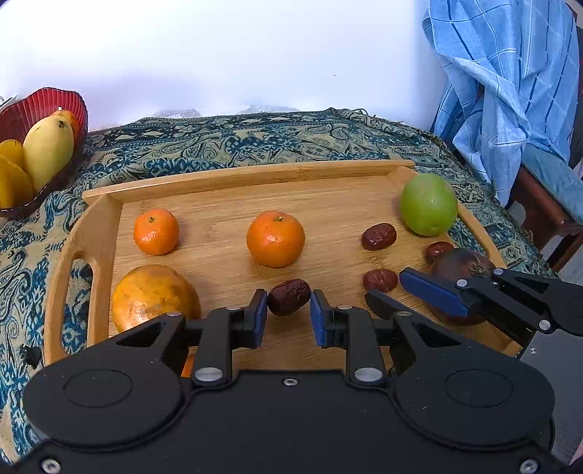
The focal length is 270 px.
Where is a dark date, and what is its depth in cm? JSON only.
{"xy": [290, 295], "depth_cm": 15.2}
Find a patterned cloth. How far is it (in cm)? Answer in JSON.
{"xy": [144, 148], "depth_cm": 32.1}
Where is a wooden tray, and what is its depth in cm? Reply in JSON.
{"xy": [337, 199], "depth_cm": 26.5}
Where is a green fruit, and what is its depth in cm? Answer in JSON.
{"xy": [428, 203], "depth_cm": 21.5}
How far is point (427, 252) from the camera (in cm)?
21.8
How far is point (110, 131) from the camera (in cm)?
35.7
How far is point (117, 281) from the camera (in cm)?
17.3
